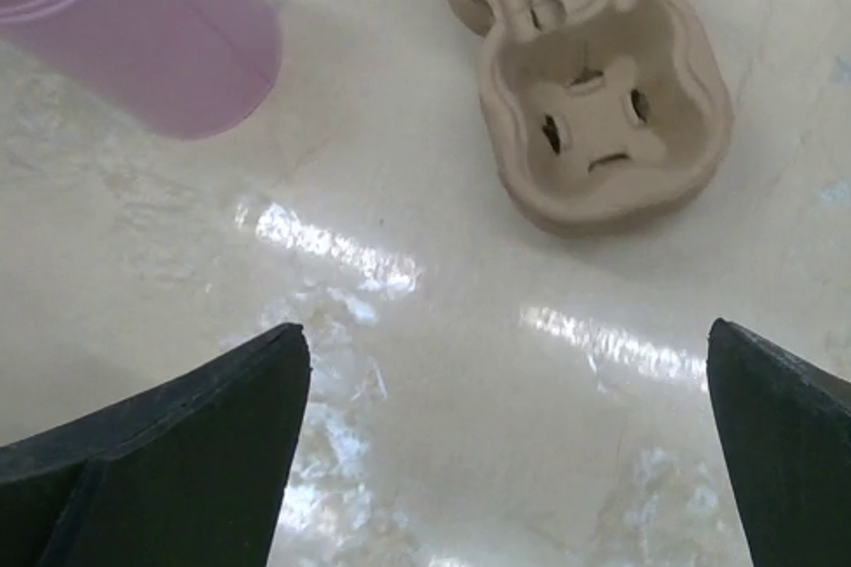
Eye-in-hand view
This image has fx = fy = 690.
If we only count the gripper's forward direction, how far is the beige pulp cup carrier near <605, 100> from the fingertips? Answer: 19.8 cm.
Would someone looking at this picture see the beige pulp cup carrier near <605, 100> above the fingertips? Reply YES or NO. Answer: YES.
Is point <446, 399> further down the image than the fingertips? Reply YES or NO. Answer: YES.
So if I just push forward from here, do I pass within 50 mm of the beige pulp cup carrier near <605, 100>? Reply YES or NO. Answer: NO.
